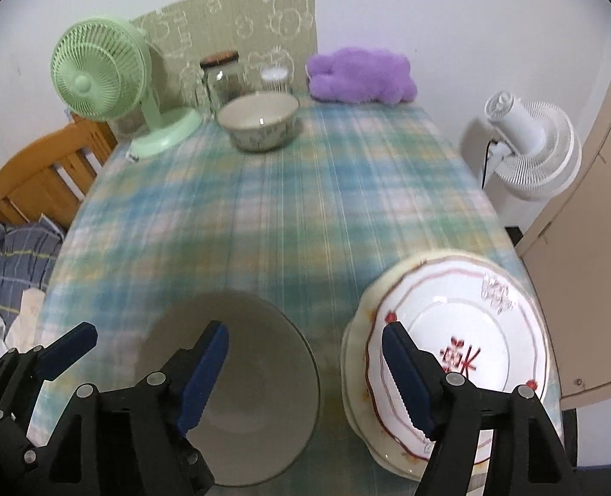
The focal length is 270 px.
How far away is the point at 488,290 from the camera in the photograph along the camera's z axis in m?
0.203

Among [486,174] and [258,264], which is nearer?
[258,264]

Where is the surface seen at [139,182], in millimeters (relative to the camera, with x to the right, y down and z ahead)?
(-293, -119, 393)

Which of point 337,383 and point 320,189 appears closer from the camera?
point 337,383

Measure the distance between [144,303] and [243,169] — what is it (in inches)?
9.26

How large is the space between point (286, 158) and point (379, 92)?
0.868 ft

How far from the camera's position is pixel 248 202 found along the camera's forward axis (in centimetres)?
33.6

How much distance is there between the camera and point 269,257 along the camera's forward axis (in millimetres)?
289

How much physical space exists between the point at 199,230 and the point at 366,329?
235 millimetres

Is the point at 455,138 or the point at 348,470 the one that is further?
the point at 455,138

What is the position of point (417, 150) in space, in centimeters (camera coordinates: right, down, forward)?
(18.2, -16.0, 38.6)

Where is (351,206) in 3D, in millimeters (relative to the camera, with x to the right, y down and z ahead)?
(56, -51, 323)

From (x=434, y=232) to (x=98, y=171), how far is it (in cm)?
89.7

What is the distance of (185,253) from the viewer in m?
0.298

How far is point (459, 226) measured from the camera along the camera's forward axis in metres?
0.297

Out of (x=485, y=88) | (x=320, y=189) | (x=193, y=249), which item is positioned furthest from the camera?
(x=485, y=88)

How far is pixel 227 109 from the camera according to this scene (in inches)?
14.60

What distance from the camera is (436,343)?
0.648 ft

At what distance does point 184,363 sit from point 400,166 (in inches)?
14.76

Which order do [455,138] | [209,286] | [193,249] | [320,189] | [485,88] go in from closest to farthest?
[209,286], [193,249], [320,189], [485,88], [455,138]

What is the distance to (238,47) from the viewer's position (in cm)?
43.5

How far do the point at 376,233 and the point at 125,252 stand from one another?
0.332 metres

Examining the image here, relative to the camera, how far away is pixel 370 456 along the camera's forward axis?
6.67 inches
